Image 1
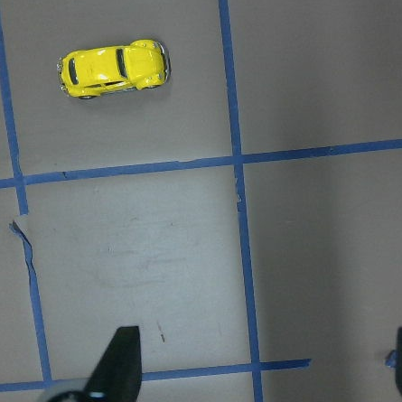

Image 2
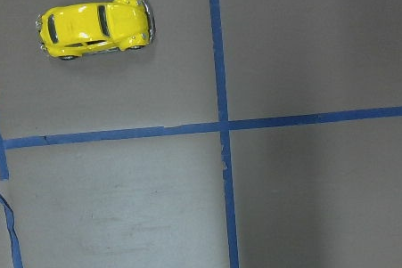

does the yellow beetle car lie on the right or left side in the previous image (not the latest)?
Left

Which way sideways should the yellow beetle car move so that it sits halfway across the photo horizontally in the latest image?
Right

